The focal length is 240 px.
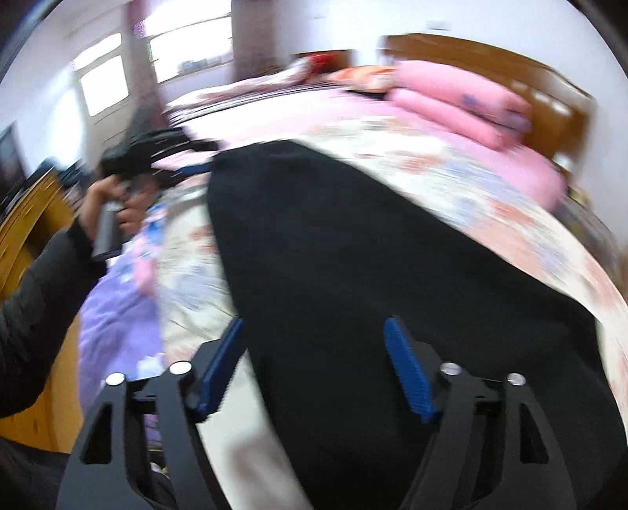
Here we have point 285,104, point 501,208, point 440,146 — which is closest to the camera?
point 501,208

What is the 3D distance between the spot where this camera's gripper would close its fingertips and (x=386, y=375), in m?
0.058

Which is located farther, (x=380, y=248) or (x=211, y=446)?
(x=380, y=248)

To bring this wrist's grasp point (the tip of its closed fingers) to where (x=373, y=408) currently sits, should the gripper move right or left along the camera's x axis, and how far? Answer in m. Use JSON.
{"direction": "right", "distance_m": 0.033}

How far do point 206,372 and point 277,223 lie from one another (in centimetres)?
19.0

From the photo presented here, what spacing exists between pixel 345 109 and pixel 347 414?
3.875ft

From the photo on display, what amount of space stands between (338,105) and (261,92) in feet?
5.089

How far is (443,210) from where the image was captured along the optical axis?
0.271 meters

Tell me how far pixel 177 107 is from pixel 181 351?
2831 millimetres

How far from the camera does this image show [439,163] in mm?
370

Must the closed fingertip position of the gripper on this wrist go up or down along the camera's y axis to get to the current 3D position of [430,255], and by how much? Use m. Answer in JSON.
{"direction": "up", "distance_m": 0.039}

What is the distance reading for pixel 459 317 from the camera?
16.0 centimetres

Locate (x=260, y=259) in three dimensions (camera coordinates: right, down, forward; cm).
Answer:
(-5.1, 0.1, 21.6)

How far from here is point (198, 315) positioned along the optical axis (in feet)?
0.606

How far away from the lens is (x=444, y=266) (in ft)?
0.640

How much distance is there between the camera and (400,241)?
0.221 meters

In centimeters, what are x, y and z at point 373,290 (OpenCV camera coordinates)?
(4.4, 2.4, 18.4)

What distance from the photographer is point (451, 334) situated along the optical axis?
0.494 feet

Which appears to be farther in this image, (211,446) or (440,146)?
(440,146)

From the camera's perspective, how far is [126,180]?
22.2 centimetres

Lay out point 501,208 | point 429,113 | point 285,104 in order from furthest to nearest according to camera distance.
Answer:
point 285,104, point 429,113, point 501,208

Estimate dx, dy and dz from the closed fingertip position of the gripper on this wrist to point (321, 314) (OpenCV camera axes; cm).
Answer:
(0.3, 0.3, 4.3)

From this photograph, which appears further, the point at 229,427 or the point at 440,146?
the point at 440,146

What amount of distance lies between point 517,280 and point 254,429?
249mm

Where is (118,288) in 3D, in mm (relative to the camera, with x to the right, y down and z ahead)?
(-354, 53, 325)

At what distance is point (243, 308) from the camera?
0.182m

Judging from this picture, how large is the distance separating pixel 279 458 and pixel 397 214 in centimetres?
24.7
